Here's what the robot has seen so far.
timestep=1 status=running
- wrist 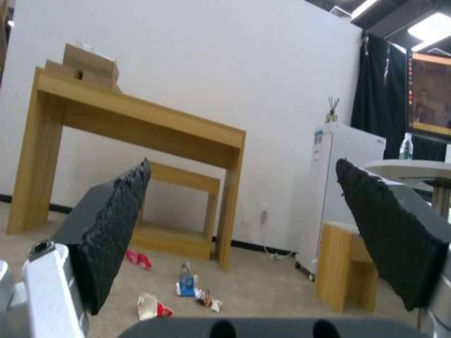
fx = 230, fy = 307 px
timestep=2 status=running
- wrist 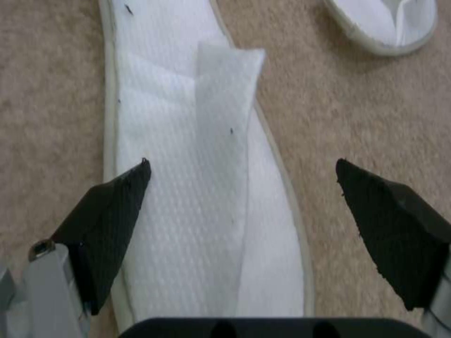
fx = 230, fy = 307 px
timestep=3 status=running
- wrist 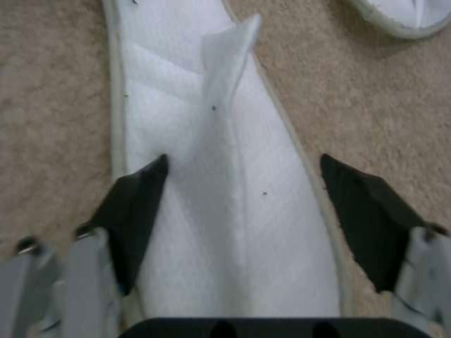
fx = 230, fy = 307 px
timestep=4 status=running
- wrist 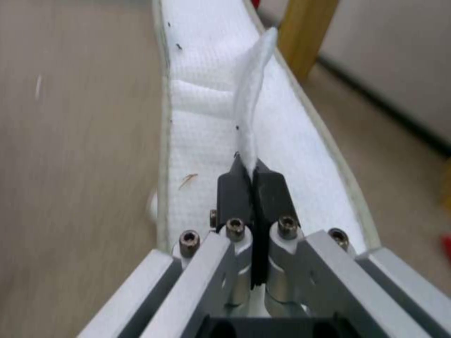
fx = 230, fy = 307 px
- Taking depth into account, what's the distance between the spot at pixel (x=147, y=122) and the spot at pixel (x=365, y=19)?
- 1.24 meters.
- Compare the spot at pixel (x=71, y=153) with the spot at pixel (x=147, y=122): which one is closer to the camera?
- The spot at pixel (x=71, y=153).
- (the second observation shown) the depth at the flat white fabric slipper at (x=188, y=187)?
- 0.13 meters.
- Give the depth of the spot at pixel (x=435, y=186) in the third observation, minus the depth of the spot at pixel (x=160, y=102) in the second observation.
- 0.04 meters.
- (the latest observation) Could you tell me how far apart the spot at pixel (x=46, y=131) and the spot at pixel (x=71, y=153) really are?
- 0.05 meters.
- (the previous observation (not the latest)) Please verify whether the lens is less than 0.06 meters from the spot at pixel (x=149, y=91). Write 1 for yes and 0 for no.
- 0
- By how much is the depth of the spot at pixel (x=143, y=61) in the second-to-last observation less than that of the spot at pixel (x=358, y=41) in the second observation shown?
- 0.08 meters.
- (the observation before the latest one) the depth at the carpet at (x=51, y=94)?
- 0.12 meters.
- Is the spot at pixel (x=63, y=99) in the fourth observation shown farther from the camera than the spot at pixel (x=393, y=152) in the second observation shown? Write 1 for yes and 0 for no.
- 1
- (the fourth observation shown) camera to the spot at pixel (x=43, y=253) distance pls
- 0.26 meters.
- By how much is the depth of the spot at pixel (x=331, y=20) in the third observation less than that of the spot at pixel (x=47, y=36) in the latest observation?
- 0.29 meters.
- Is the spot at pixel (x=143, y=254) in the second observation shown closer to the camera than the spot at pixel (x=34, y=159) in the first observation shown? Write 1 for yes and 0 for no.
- 1
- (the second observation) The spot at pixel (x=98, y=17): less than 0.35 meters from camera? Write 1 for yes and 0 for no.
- 1
